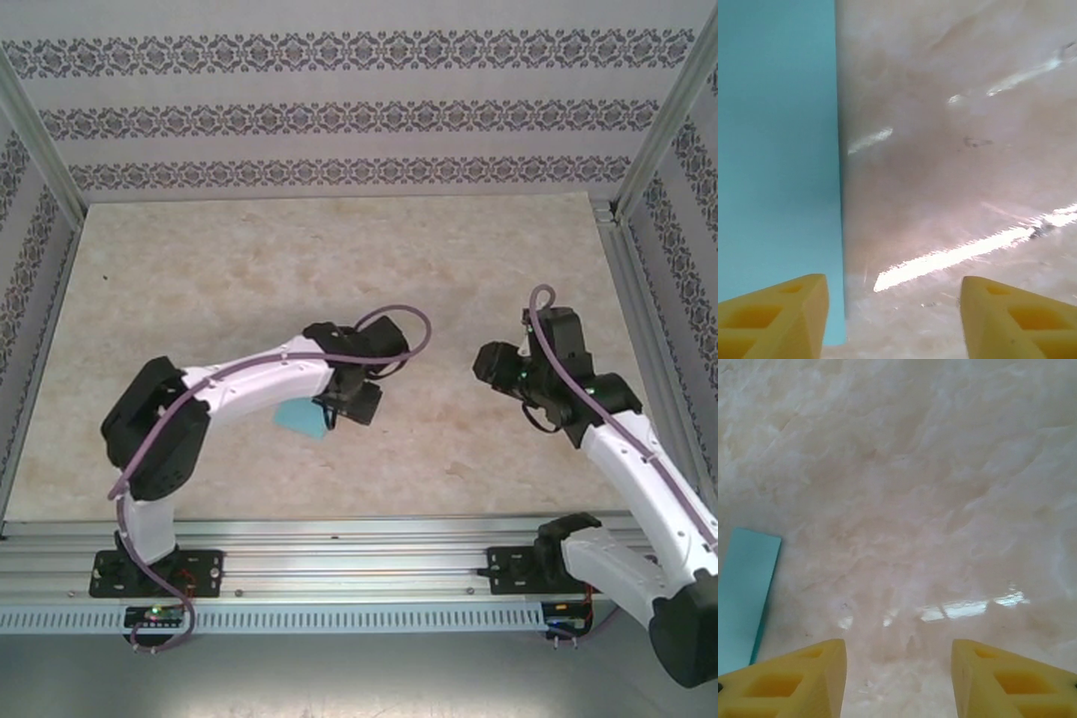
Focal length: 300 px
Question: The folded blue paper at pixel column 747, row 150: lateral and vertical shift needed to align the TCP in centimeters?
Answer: It needs 7.0 cm left and 2.4 cm up.

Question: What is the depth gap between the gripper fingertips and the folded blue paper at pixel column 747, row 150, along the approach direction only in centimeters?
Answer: Something like 6.3 cm.

